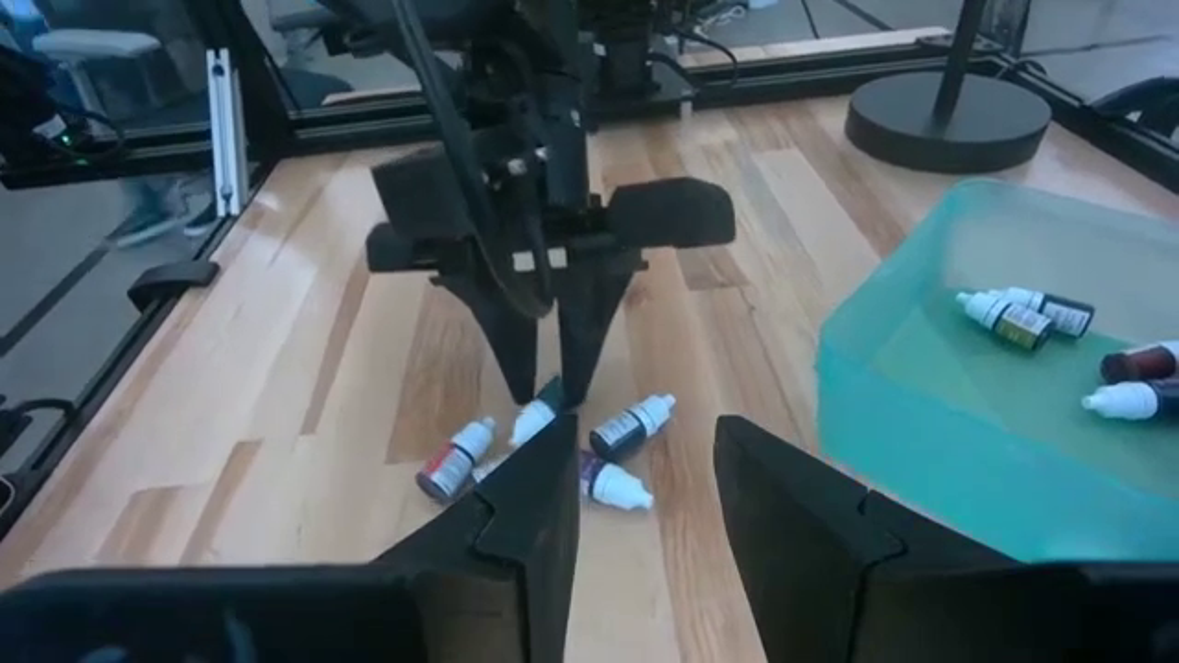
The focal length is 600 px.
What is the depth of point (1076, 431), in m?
0.281
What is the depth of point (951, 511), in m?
0.250
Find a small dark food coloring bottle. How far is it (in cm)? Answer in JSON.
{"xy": [1008, 319], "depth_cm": 31.9}
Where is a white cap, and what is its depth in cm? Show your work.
Position in the image: (619, 490)
Edge pixels: (596, 477), (651, 505)
Apparent size = √((651 - 596)² + (505 - 477)²) = 62 px
True size ≈ 2.7 cm
Depth = focal length · true size / apparent size = 600 · 2.7 / 62 = 26.1 cm
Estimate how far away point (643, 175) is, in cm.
51.2
